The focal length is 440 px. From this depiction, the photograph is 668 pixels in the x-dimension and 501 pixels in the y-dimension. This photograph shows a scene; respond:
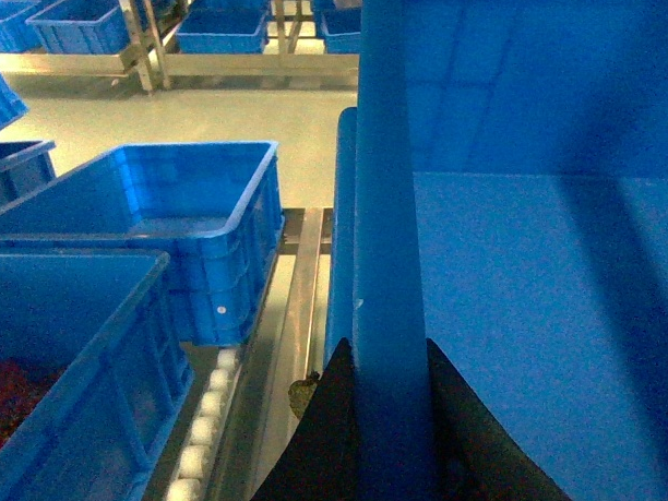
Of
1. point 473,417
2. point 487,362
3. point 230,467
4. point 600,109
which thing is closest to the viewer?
point 473,417

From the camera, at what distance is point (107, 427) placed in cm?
34.8

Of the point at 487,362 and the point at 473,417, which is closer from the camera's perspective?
the point at 473,417

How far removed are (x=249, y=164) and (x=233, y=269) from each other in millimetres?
389

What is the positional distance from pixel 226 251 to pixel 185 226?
44.5 cm

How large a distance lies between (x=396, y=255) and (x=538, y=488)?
5.3 centimetres

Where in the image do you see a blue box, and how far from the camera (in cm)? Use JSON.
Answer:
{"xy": [195, 219], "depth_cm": 91.4}

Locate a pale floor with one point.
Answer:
(185, 116)

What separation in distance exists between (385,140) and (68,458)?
0.31 metres

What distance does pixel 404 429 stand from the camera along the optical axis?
0.252ft

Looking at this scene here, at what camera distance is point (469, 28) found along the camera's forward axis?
243 mm

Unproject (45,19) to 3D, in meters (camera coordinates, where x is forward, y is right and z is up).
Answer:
(2.063, -1.321, 1.062)

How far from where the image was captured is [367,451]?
7.4 centimetres

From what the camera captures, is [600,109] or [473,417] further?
[600,109]

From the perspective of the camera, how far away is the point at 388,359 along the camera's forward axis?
0.275 ft

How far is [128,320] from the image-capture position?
374mm

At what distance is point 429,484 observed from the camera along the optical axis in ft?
0.24

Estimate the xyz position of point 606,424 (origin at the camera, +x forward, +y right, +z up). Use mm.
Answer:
(227, 145, -93)

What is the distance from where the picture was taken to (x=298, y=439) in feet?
0.23
